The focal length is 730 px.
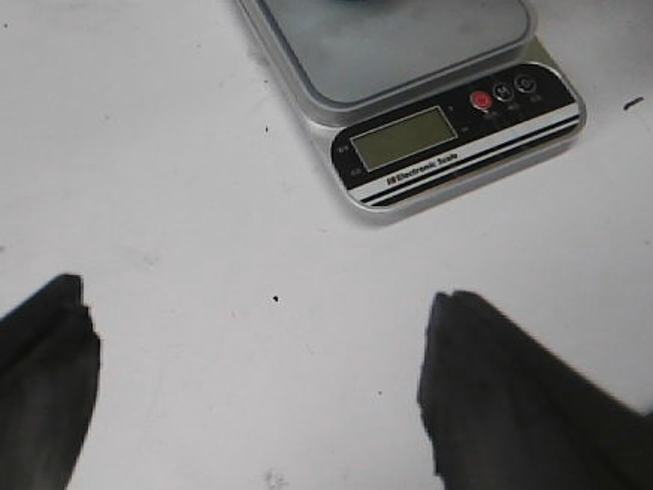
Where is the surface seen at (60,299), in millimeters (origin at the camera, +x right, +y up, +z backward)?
(-38, -8, -104)

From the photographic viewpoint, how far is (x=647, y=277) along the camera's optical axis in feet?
1.28

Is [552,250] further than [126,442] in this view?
Yes

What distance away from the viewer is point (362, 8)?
0.39 meters

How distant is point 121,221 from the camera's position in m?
0.37

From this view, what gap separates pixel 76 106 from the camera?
1.275 feet

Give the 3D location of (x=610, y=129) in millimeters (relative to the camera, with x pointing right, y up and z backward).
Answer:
(160, 66, -425)

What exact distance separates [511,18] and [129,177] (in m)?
0.23

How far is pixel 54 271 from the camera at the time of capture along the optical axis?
0.35m

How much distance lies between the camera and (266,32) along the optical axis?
0.38 meters

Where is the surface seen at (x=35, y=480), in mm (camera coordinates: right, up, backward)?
(-37, -30, -95)

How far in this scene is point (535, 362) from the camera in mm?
95

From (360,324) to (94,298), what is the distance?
12.9 cm

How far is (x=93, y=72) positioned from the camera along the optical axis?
398mm

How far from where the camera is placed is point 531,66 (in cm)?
40.9

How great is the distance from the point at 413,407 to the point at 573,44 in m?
0.24

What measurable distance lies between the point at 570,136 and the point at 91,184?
254 mm

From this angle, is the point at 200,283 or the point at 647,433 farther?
the point at 200,283

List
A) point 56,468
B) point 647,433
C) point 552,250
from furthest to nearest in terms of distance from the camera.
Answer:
point 552,250 → point 56,468 → point 647,433

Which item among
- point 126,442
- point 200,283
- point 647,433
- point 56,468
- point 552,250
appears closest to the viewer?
point 647,433

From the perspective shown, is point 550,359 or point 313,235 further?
point 313,235

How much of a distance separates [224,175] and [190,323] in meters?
0.08

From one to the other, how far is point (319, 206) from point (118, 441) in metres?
0.15
